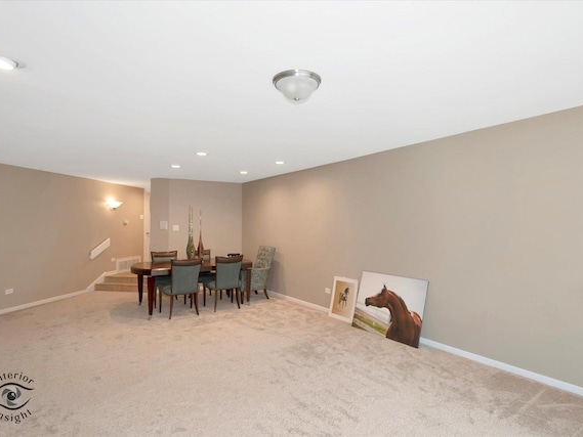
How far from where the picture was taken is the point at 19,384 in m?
2.97

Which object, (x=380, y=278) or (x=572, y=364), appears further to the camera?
(x=380, y=278)

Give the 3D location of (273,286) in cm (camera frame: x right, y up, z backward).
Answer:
(-38, -141, -654)

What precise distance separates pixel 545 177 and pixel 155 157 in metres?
4.87

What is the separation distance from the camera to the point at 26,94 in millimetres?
2533

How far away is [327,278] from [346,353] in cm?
176

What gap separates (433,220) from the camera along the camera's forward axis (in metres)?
3.83

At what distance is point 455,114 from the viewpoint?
293cm

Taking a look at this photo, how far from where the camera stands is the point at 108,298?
20.8 feet

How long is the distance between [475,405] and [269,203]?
4960 mm

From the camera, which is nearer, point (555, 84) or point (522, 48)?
point (522, 48)

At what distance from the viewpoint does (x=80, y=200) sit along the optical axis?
671 cm

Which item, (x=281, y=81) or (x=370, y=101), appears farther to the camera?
(x=370, y=101)

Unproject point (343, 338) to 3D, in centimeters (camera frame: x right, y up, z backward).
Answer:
(69, -158, -411)

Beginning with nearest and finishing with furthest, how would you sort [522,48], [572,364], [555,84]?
[522,48]
[555,84]
[572,364]

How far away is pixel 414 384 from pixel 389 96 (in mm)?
2615

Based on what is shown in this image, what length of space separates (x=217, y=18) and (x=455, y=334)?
3.82 metres

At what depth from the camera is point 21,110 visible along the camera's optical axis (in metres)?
2.86

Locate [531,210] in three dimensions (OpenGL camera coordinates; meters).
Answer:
(2.37, 0.08, -3.03)

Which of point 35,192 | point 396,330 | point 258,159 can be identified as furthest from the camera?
point 35,192

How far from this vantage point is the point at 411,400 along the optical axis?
266 centimetres

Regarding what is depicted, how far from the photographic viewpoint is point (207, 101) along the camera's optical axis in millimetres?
2666

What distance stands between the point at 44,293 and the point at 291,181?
5.08 meters
